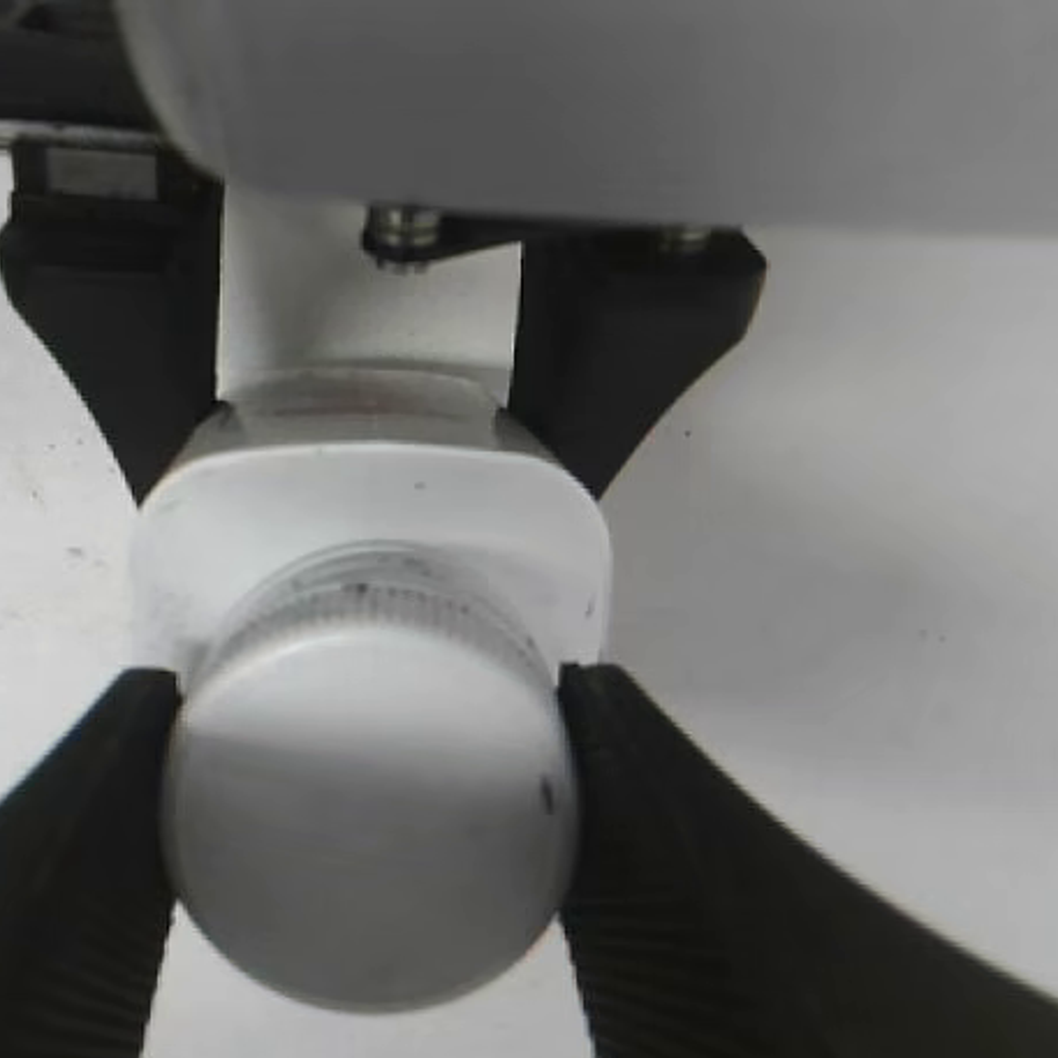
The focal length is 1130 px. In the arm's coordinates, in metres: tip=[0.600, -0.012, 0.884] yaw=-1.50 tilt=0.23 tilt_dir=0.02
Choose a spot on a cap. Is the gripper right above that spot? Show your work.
Cap: at (371, 846)
Going straight down, the gripper lands at: (371, 752)
Gap right in the image ≈ 0.000 m
Gap up in the image ≈ 0.000 m
Image right, in the arm's axes = (cos(yaw), sin(yaw)) = (cos(-1.50), sin(-1.50)) = (0.071, -0.997)
Image up, in the arm's axes = (-sin(yaw), cos(yaw)) = (0.997, 0.071)
Move = gap right * image right + gap up * image up = 0.000 * (0.071, -0.997) + 0.000 * (0.997, 0.071) = (0.000, 0.000) m
Target = tip + move = (0.600, -0.012) + (0.000, 0.000) = (0.600, -0.012) m
Distance to move = sqrt(0.000^2 + 0.000^2) = 0.000 m
Lined up (within 0.02 m)? 0.000 < 0.02, so yes
